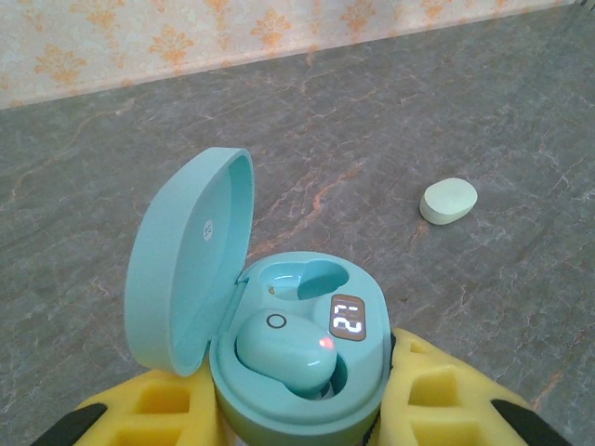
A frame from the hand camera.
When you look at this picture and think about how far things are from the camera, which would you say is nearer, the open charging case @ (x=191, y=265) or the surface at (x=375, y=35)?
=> The open charging case @ (x=191, y=265) is closest.
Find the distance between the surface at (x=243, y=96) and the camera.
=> 49.5 centimetres or so.
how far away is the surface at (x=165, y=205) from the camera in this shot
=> About 6.2 centimetres.
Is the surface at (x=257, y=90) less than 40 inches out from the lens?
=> Yes
